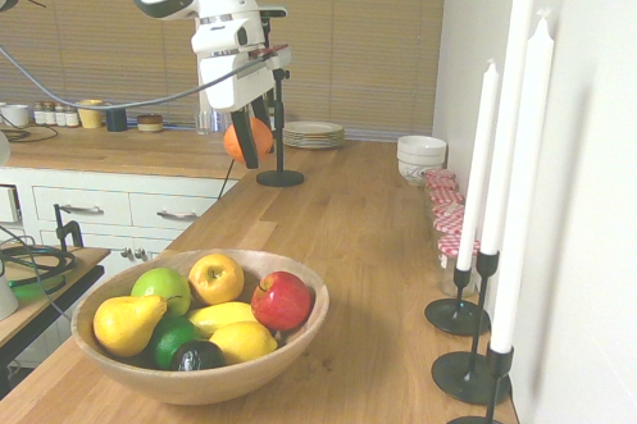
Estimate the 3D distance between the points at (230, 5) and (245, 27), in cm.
3.4
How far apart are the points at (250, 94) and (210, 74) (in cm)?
8.2
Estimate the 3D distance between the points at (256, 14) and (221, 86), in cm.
12.8
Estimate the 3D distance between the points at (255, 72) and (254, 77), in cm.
1.2
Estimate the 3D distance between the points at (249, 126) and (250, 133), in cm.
1.1
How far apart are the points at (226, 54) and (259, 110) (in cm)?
15.1
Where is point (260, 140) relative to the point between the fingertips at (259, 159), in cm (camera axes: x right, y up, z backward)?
-0.2, 3.3, -2.1
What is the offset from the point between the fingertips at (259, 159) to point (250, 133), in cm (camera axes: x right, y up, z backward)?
-0.2, 3.3, 5.8
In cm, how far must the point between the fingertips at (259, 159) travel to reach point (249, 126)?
7.5
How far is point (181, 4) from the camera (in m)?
0.687
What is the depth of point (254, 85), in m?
0.748
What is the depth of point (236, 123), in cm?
72.6
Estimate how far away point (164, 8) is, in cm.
69.2
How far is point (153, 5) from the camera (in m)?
0.688
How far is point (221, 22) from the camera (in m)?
0.683
